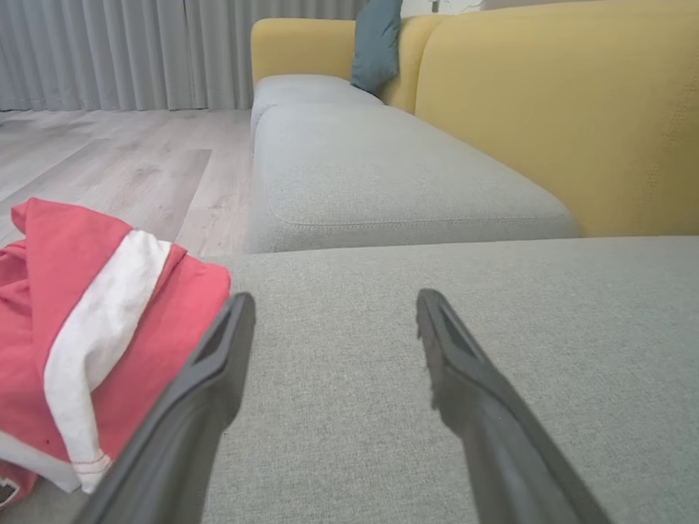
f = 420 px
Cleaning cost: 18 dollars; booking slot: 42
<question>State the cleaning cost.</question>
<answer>18 dollars</answer>
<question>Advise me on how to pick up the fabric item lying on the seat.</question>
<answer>Pinch a raised fold of the cloth gently and lift it slowly so it doesn't snag or slip.</answer>
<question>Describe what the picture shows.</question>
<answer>Two dark gripper fingers are above a grey and yellow sofa with a red and white piece of fabric on the left, a teal pillow further back, and a pale wood floor and grey curtain behind.</answer>
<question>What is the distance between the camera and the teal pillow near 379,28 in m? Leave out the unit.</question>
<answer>1.78</answer>
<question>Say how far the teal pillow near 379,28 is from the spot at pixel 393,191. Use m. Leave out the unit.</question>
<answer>1.39</answer>
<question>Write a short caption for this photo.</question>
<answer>A gripper reaches over a grey sofa seat beside a red and white cloth.</answer>
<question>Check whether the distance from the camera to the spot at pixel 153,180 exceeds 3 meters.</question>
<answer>no</answer>
